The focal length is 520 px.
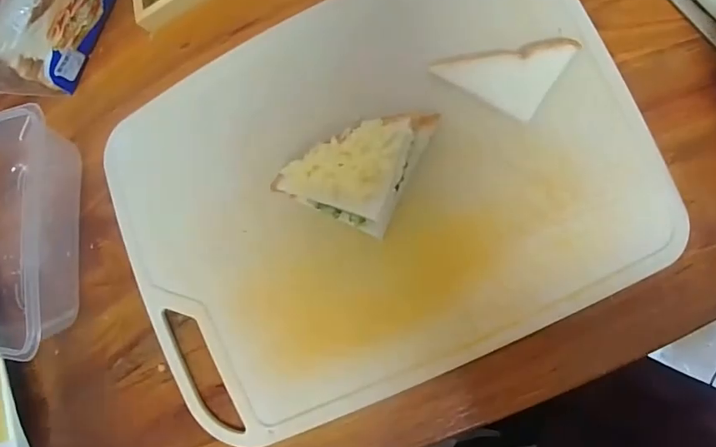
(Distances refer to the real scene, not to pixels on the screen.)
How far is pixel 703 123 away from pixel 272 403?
318mm

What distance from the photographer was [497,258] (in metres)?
0.276

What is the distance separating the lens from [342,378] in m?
0.295

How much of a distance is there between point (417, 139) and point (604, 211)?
0.367 ft

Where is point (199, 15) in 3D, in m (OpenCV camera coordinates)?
(-0.121, -0.146, 0.336)

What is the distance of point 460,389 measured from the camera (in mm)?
281

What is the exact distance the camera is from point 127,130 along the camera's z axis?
34.1 cm

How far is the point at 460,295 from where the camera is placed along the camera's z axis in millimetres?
280

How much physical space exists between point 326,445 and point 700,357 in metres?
0.727

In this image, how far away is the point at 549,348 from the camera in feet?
0.888

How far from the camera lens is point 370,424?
0.961ft

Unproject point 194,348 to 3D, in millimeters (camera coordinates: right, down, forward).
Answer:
(-111, 79, 320)

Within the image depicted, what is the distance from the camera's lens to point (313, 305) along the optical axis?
300 mm

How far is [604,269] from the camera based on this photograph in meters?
0.261

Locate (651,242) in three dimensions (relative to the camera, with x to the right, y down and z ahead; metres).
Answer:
(0.164, 0.010, 0.256)
